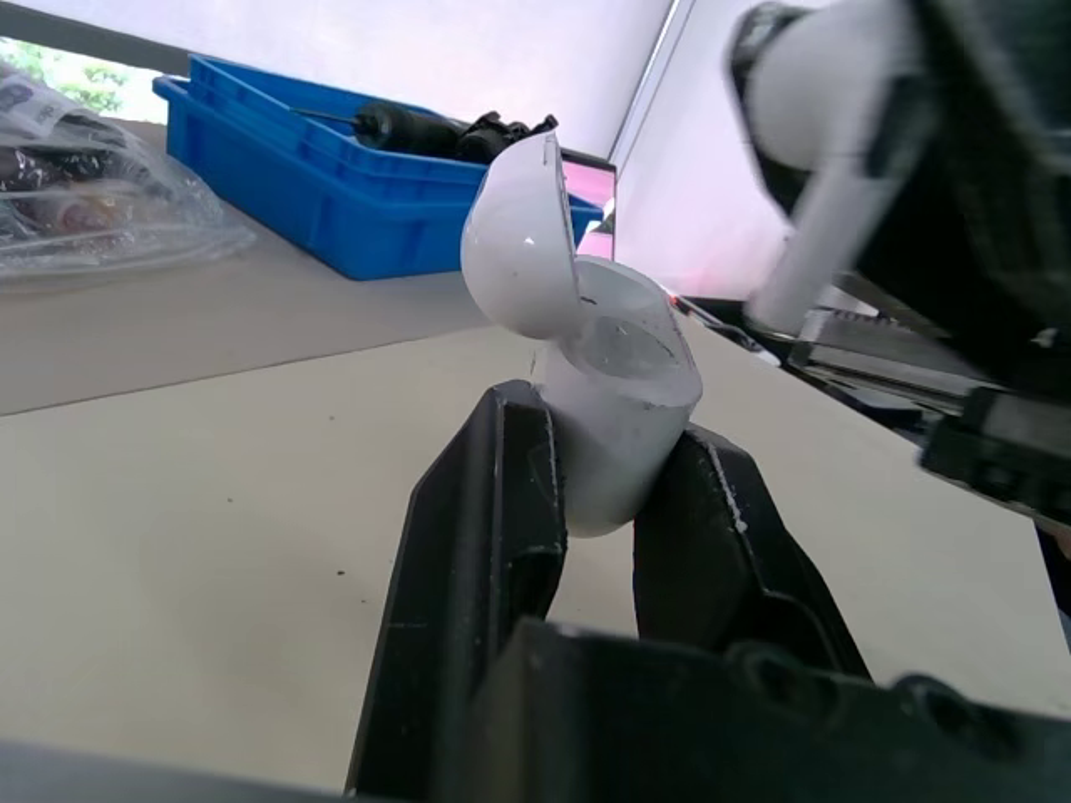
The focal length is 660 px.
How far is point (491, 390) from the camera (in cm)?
8.1
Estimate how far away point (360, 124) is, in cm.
48.8
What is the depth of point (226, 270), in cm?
39.1
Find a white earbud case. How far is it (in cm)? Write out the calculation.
Location: (613, 412)
Edge pixels: (508, 149), (649, 488)
Size in the image = √((649 - 508)² + (488 - 149)²) = 367 px
Actual size ≈ 4.5 cm
Depth = focal length × actual size / size in the image = 660 × 4.5 / 367 = 8.1 cm
